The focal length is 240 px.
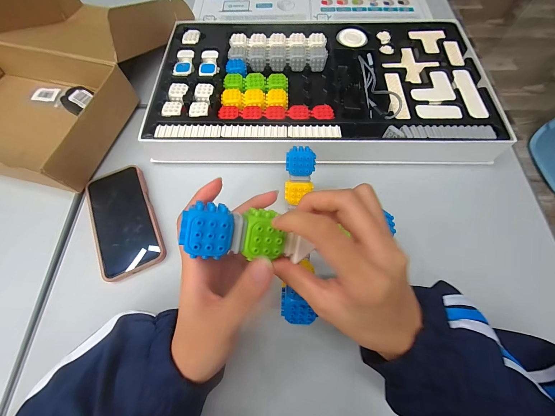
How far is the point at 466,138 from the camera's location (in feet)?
1.145

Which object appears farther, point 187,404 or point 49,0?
point 49,0

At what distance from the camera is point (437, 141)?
0.350m

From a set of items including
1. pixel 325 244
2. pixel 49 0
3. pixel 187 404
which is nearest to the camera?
pixel 325 244

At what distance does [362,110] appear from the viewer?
1.257 ft

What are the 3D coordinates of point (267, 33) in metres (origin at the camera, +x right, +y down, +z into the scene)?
(-0.018, -0.333, 0.464)

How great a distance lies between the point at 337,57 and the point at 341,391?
1.633ft

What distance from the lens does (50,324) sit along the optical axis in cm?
32.1

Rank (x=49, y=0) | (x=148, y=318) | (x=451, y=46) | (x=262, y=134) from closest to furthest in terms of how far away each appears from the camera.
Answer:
(x=148, y=318) → (x=262, y=134) → (x=451, y=46) → (x=49, y=0)

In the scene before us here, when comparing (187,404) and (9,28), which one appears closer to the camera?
(187,404)

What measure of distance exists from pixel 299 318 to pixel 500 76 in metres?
1.917

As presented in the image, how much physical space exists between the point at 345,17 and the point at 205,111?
16.33 inches

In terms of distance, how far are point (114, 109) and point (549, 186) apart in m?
1.599

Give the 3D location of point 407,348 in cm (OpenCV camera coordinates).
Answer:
(9.0, 9.7, 16.8)

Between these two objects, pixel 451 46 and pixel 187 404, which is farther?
pixel 451 46

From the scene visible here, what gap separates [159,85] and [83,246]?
0.283 meters

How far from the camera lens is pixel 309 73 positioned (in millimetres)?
466

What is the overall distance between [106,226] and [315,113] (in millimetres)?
355

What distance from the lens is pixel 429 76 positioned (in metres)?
0.408

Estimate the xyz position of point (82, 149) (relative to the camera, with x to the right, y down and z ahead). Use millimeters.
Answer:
(-289, -88, 361)

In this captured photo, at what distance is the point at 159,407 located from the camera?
17.7 centimetres

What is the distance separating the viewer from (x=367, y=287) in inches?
5.38

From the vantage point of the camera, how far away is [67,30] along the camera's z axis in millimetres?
557
